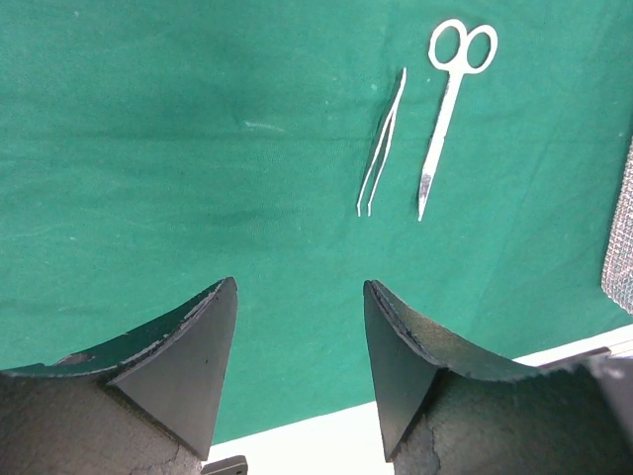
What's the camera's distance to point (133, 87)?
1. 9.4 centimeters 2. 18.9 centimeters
2. 18.9 centimeters

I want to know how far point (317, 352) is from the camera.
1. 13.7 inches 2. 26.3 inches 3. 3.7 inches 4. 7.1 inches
1. 13.7 inches

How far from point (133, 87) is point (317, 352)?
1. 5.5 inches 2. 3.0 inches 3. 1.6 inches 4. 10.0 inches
4. 10.0 inches

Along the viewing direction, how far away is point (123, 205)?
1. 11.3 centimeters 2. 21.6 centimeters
2. 21.6 centimeters

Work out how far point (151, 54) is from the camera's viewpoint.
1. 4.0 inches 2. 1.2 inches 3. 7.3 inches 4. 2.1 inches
3. 7.3 inches

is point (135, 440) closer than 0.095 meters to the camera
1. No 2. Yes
2. Yes

